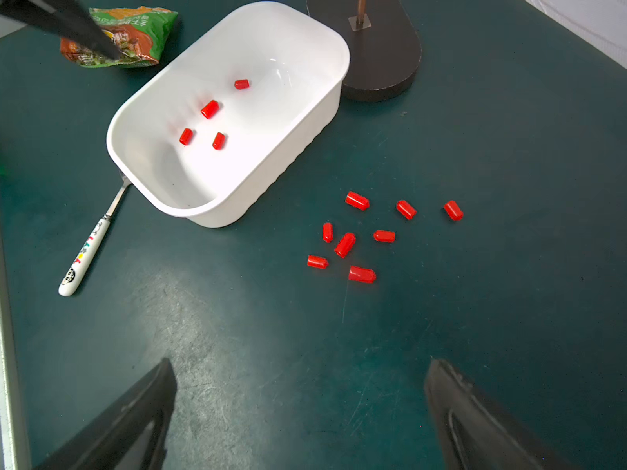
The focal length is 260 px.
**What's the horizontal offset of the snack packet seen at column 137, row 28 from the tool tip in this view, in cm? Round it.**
21 cm to the left

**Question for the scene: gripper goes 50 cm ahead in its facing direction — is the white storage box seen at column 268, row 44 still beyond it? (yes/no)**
no

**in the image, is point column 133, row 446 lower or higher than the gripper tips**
lower

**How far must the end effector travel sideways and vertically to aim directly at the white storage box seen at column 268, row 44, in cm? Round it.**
4 cm to the left, 13 cm up

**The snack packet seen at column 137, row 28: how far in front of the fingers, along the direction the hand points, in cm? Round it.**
35 cm

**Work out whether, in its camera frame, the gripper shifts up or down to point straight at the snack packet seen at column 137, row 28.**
up

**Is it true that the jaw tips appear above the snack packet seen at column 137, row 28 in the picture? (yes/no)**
no

